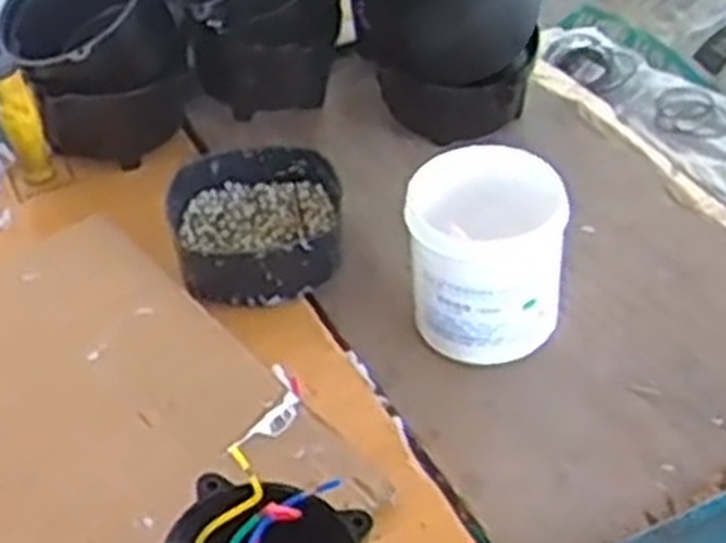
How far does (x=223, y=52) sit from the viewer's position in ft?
2.942

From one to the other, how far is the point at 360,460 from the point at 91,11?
0.461m

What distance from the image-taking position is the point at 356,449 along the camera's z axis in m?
0.645

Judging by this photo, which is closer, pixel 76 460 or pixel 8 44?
pixel 76 460

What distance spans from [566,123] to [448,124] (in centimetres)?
10.3

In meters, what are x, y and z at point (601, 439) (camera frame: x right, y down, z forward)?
(0.146, 0.103, 0.673)

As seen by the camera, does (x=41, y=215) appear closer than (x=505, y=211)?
No

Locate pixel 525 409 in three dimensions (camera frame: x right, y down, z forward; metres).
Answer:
(0.102, 0.087, 0.693)

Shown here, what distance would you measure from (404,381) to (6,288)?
28.8cm

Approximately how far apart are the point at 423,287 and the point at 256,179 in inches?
7.68

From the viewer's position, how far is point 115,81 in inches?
34.16

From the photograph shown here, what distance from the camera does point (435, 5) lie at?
2.850ft

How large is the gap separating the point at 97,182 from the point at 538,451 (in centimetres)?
42.4

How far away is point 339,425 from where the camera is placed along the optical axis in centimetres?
66.2

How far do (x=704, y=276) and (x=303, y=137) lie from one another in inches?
14.15

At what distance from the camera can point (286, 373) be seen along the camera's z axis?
699mm

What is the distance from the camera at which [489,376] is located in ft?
2.335

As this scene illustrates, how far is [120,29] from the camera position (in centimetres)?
81.7

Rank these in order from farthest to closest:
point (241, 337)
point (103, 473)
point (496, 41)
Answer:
point (496, 41) → point (241, 337) → point (103, 473)

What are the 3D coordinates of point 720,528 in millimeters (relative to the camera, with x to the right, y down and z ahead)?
(199, 143, 609)

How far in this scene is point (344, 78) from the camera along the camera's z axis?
0.977 metres

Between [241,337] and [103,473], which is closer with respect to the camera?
[103,473]

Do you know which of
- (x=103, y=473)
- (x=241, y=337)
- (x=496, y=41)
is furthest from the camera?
(x=496, y=41)
